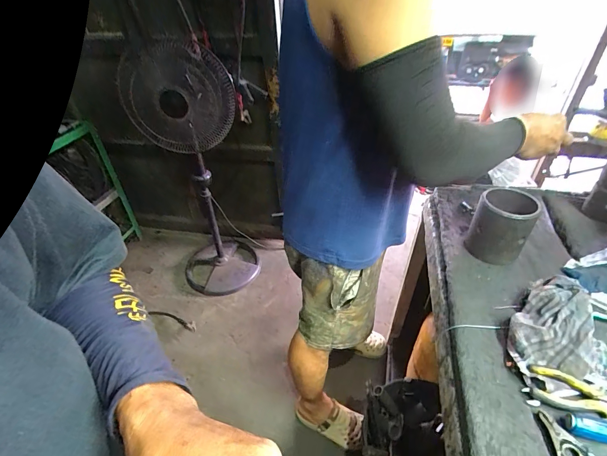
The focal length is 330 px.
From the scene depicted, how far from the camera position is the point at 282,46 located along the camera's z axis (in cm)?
64.5

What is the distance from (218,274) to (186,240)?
40.9 centimetres

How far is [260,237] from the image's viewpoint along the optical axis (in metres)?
2.027

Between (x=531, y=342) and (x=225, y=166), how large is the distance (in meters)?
1.606

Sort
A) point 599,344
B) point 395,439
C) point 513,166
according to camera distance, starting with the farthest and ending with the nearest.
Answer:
1. point 513,166
2. point 395,439
3. point 599,344

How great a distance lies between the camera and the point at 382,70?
0.451 m

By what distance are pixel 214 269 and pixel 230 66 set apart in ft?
3.476

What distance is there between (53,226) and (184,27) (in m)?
1.348

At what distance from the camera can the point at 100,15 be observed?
1.482 meters

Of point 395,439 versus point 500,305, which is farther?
point 395,439

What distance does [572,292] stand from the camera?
57.7 cm

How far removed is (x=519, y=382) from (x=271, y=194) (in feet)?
4.958

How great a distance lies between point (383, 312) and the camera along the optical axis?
159.3 centimetres

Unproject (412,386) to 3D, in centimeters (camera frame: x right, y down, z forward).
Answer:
(30.4, 43.9, 91.6)

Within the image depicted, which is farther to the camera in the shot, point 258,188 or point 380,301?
point 258,188

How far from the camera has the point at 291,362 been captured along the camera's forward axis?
3.326ft

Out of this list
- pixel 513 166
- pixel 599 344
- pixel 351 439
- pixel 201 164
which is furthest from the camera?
pixel 513 166

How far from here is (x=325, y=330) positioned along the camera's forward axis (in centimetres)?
89.0

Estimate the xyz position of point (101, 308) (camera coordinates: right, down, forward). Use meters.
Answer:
(-0.188, 0.075, 0.307)

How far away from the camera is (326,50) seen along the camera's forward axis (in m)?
0.509

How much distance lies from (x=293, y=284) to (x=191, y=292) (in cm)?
56.2

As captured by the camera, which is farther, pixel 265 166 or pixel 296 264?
pixel 265 166

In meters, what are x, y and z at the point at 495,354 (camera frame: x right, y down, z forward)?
(0.325, 0.214, 0.559)
